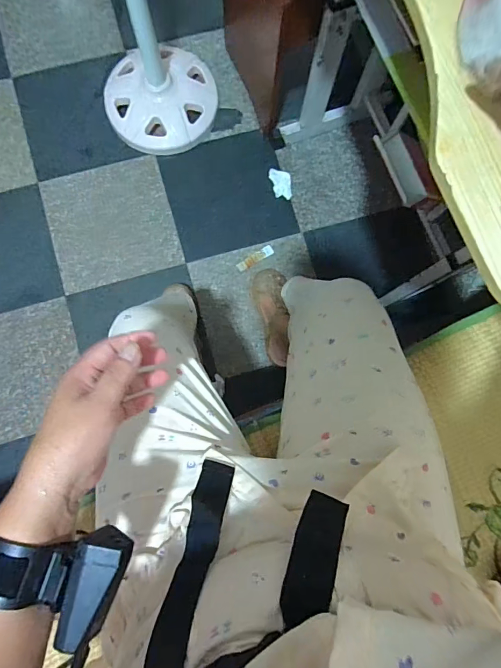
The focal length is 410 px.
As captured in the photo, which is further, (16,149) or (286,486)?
(16,149)

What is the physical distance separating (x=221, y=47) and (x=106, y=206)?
0.55m

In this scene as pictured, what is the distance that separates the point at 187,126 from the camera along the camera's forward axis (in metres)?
1.03

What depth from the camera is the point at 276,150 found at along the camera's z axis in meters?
1.05

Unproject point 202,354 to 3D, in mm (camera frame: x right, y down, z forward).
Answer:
(-115, 50, 975)

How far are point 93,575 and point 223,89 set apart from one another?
1137mm

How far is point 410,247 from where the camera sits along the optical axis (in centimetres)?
88.7

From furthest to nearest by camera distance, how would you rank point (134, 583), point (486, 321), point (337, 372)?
point (486, 321), point (337, 372), point (134, 583)

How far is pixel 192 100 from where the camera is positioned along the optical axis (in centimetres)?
103.1

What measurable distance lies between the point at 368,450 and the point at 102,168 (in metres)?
0.97

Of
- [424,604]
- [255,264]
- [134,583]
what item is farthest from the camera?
[255,264]

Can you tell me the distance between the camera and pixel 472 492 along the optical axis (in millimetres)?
511

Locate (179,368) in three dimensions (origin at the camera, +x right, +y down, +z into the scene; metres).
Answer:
(-0.084, 0.041, 0.485)

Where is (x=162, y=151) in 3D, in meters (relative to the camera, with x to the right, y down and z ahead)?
(-0.225, -0.467, 1.044)

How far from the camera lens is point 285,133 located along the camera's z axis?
1.04 metres

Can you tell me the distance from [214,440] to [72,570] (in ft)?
0.65

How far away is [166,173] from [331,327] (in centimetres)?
75.8

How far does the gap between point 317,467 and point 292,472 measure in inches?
1.03

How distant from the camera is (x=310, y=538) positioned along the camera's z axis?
0.962 ft

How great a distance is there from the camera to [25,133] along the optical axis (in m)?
1.07

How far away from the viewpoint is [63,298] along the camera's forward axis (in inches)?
39.34

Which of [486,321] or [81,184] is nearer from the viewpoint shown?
[486,321]

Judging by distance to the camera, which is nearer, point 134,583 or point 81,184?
point 134,583
